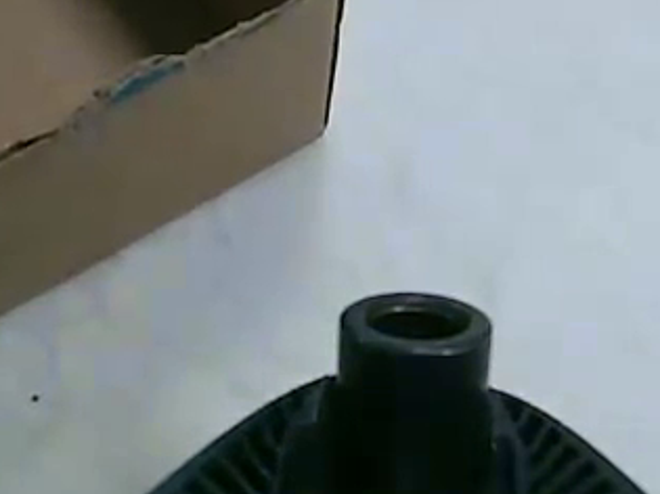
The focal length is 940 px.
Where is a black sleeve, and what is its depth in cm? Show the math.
Location: (415, 350)
Opposite edges: (334, 450), (493, 450)
Span in pixels = 493 − 334 = 159 px
Real span ≈ 2.1 cm
Depth = focal length × real span ÷ span in pixels = 940 × 2.1 ÷ 159 = 12.4 cm
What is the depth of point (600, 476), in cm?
11.1
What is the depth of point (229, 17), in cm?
20.2
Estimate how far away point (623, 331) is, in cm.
19.9
